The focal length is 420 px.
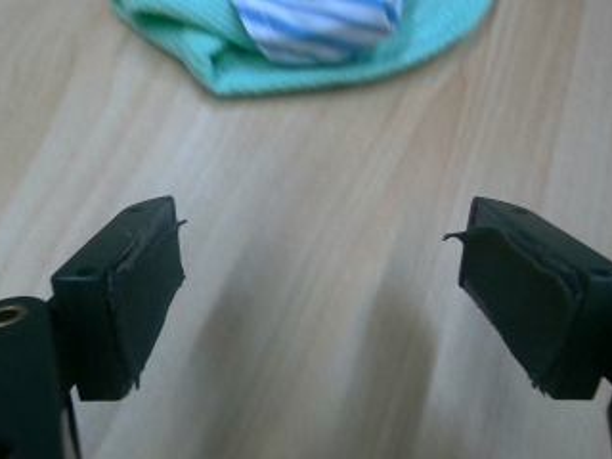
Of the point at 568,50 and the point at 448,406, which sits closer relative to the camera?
the point at 448,406

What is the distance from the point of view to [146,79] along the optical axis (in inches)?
5.94

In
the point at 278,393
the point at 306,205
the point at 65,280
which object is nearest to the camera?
the point at 65,280

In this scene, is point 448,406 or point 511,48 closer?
point 448,406

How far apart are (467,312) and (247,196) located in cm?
7.5

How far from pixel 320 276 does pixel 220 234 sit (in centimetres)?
3.3

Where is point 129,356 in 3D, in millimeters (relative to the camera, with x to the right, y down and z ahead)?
(-31, 22, 71)

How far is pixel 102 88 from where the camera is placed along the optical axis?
148 mm

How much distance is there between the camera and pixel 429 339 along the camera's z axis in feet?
0.384

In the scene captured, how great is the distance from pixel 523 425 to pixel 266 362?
0.069 m

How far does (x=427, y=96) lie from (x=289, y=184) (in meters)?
0.063

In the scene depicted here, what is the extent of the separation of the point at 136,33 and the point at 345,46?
8.4 centimetres

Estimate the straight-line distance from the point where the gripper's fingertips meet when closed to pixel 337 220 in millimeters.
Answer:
20

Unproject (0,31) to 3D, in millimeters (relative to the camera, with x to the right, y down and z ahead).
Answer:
(-120, -78, 158)

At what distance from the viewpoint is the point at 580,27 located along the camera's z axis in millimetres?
174

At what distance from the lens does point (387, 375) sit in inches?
4.43

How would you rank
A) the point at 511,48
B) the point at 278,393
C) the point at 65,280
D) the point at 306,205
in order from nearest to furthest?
the point at 65,280, the point at 278,393, the point at 306,205, the point at 511,48

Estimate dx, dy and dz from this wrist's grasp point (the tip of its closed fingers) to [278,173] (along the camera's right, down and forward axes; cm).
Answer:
(-1.5, -2.1, 2.4)

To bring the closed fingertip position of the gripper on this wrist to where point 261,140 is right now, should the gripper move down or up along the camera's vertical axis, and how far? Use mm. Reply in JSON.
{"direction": "up", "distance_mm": 32}

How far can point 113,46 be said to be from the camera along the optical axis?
0.516 ft

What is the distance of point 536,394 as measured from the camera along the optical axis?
112 millimetres

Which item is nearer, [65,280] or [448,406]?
[65,280]

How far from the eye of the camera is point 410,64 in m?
0.155

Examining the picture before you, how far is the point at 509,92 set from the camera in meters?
0.156

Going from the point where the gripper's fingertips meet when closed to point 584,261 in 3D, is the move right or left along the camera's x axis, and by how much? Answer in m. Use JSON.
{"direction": "right", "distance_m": 0.041}

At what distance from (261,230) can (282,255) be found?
0.010 m

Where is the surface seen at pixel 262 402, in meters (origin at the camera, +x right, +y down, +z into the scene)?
(-0.011, 0.045, 0.108)
